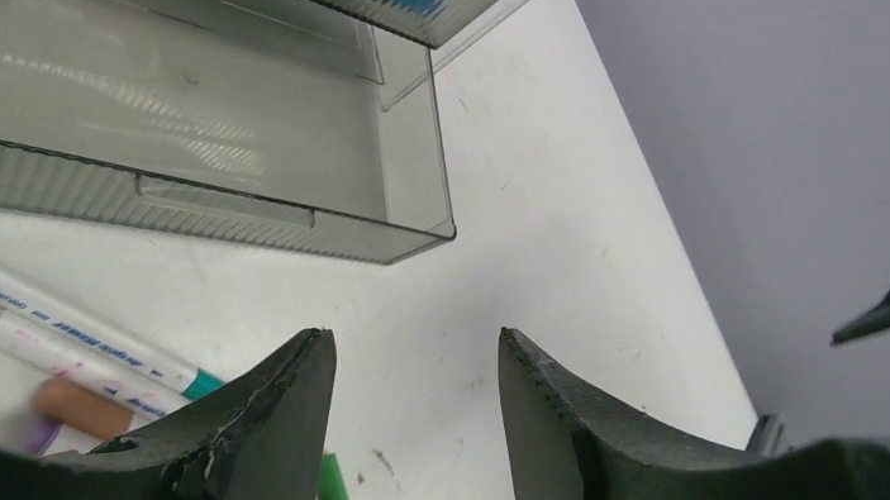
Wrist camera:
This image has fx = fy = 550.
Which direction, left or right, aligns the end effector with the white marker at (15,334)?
Left, judging by the image.
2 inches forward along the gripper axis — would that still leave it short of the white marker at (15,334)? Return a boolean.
False
